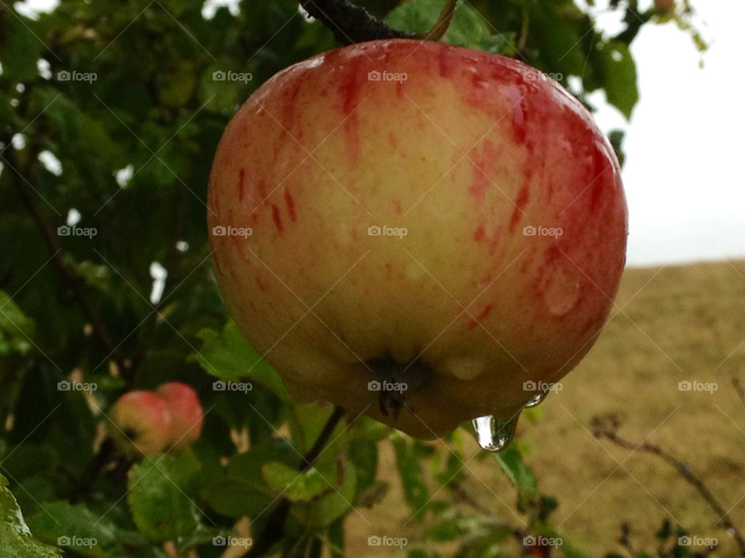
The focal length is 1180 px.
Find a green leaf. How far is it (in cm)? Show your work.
Pixel: (236, 359)
Edge pixels: (197, 335), (292, 400)
Size in pixels = sqrt((292 - 197)^2 + (400 - 335)^2) = 115 px
True size ≈ 2.5 cm
Distance from the camera = focal length * true size / size in pixels = 1180 * 2.5 / 115 = 25.7 cm
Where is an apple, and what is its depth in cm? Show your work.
Pixel: (418, 232)
Edge pixels: (210, 182), (620, 275)
Size in pixels = sqrt((620 - 210)^2 + (275 - 182)^2) = 420 px
True size ≈ 6.6 cm
Distance from the camera = focal length * true size / size in pixels = 1180 * 6.6 / 420 = 18.5 cm
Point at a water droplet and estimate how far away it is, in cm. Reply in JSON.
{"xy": [494, 432], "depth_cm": 22.6}
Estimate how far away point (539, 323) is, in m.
0.187
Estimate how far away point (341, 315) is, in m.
0.185
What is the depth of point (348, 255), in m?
0.180
